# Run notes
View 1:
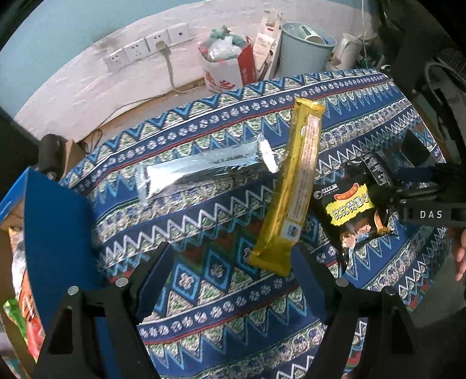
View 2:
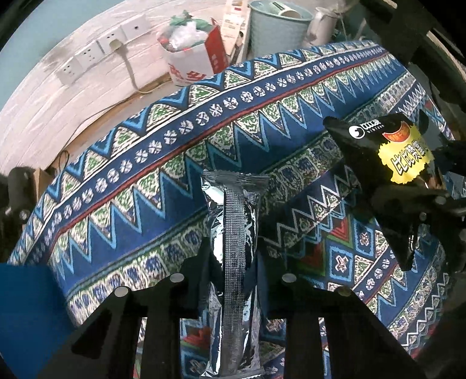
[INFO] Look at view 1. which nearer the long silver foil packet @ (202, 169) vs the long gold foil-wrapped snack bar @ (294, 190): The long gold foil-wrapped snack bar
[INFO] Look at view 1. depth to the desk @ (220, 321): 6 inches
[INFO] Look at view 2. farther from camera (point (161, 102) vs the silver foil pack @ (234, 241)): Point (161, 102)
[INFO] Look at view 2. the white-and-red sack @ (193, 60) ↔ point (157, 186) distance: 17 inches
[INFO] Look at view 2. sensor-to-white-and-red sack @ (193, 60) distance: 16 inches
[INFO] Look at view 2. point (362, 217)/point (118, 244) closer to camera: Point (118, 244)
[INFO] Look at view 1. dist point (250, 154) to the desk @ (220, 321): 7 inches
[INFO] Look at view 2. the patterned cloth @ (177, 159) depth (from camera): 5 inches
